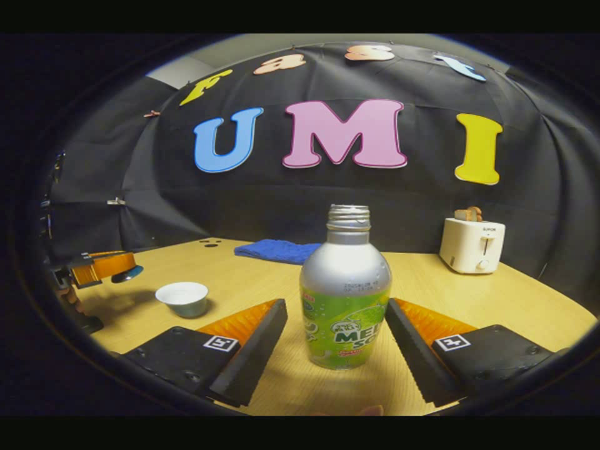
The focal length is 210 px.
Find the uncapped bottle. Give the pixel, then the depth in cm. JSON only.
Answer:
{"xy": [345, 294], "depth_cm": 11.6}

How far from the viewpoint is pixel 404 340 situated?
8.9cm

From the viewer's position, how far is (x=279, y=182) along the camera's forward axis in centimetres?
78.0

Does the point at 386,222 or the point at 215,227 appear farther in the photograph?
the point at 215,227

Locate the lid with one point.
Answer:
(127, 274)

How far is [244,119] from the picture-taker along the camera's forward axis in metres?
0.78

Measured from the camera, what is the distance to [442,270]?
432 mm

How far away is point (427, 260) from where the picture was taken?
1.718ft

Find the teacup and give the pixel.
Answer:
(182, 297)

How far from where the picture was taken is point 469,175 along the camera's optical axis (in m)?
0.51

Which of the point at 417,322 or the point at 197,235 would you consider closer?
the point at 417,322

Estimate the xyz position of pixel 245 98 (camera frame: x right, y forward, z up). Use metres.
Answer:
(-0.277, 0.763, 0.672)

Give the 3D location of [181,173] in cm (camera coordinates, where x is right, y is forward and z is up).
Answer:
(-58.9, 86.0, 29.8)

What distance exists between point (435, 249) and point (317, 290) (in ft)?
2.22

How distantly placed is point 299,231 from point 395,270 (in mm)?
428

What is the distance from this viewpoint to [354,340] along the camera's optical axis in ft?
0.41

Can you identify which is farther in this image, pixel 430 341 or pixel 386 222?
pixel 386 222

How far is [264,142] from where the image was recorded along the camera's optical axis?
771 mm

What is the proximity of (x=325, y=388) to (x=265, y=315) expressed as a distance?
0.11 meters

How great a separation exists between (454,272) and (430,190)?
1.072 feet
